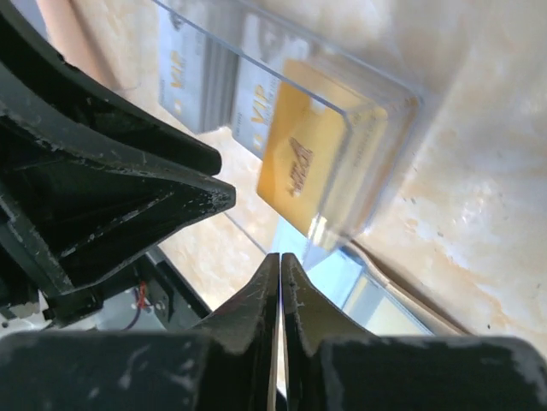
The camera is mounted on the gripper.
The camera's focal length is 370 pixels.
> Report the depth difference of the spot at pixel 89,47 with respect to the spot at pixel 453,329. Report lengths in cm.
22.1 cm.
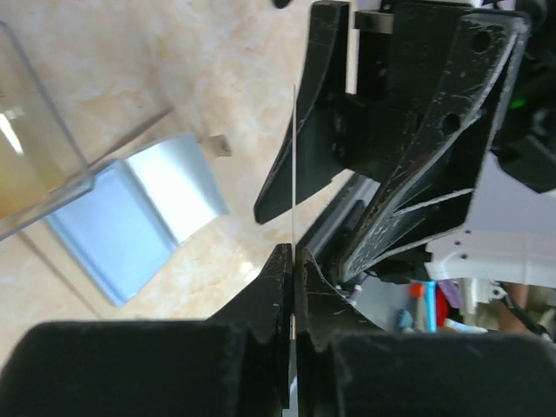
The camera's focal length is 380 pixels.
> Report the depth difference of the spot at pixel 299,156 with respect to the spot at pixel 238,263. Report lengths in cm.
-21.2 cm.
